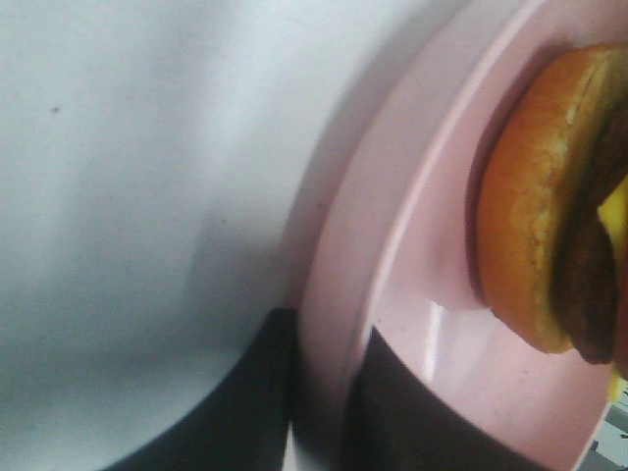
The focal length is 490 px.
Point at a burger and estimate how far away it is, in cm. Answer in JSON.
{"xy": [545, 206], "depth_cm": 13.4}
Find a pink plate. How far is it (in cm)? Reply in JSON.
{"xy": [432, 293], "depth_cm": 15.1}
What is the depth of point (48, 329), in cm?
8.6
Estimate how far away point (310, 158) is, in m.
0.114
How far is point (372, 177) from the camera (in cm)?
9.2
